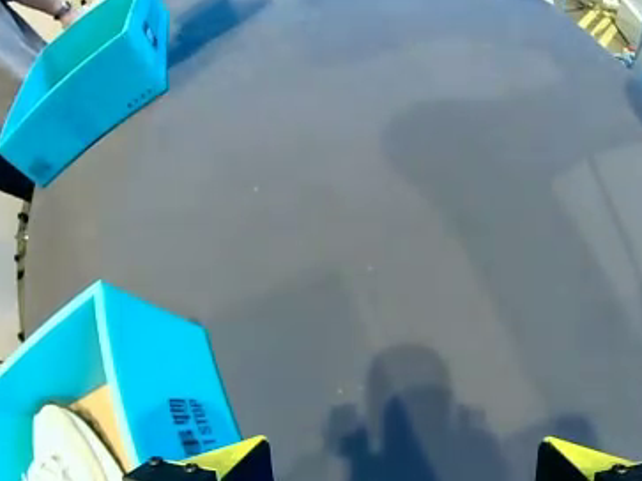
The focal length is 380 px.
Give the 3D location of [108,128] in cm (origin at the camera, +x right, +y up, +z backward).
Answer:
(-37.0, 20.1, -54.7)

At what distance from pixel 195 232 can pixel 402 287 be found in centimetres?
23.2

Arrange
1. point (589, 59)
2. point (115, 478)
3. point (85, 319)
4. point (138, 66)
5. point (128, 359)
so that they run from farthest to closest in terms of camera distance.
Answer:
point (138, 66), point (589, 59), point (115, 478), point (85, 319), point (128, 359)

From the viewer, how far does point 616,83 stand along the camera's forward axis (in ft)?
1.20

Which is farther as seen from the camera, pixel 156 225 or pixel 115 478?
pixel 156 225

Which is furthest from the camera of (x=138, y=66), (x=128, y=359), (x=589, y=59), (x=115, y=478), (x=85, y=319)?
(x=138, y=66)

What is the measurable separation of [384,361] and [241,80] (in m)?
0.43

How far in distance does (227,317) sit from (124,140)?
0.37m

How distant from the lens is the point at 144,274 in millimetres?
397

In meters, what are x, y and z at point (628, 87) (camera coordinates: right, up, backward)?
(0.400, 0.241, -0.358)

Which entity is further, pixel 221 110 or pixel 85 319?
pixel 221 110

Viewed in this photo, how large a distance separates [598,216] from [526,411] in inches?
8.20

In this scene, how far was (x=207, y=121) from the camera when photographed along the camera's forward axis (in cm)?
47.8

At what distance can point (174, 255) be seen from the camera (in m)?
0.40

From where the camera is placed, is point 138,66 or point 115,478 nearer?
point 115,478

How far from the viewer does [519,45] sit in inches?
16.71

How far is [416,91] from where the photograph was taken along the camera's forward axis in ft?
1.36

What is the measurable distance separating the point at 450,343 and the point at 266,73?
42.9 centimetres

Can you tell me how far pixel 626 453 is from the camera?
0.652ft

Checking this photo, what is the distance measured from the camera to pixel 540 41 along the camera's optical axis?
42.2 centimetres

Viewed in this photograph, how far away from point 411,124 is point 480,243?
15.8 centimetres

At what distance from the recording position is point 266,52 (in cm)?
52.1

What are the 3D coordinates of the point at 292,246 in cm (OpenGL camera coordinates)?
(-2.7, -0.6, -36.0)
